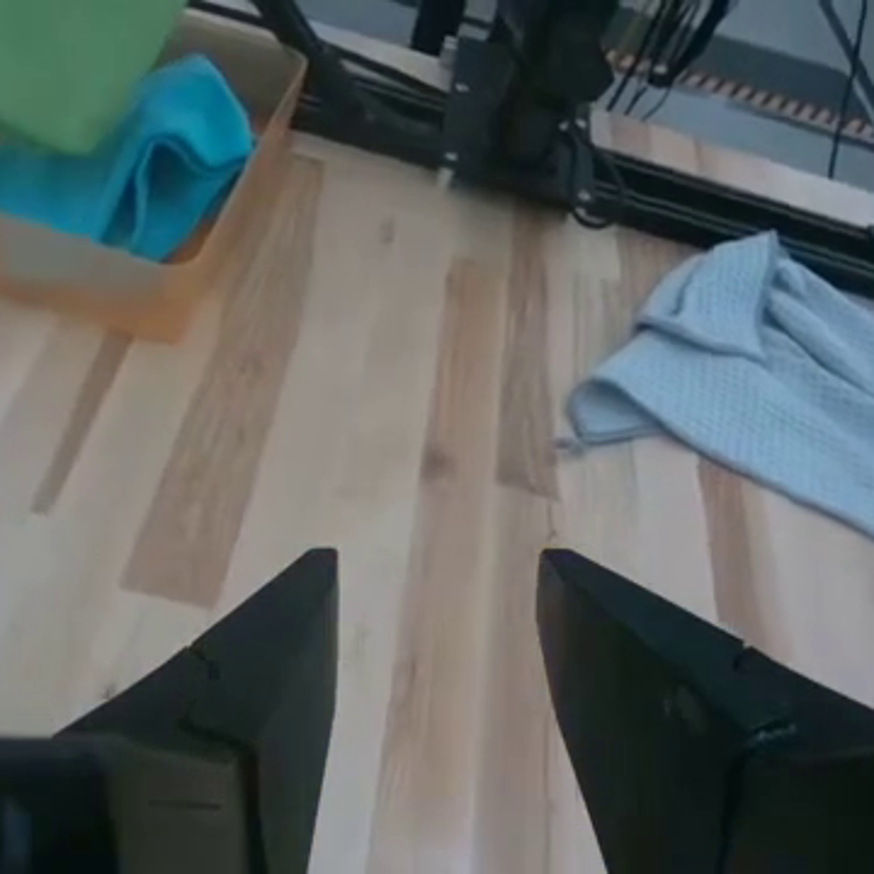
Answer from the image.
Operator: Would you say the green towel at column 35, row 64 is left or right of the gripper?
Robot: left
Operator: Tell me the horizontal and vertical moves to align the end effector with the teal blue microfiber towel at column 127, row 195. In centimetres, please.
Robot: left: 15 cm, up: 3 cm
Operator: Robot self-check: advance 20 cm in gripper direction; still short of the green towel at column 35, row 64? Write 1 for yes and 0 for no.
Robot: 1
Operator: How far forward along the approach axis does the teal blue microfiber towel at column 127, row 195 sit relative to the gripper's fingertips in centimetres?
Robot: 38 cm
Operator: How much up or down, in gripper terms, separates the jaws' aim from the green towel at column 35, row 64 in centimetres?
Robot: up: 10 cm
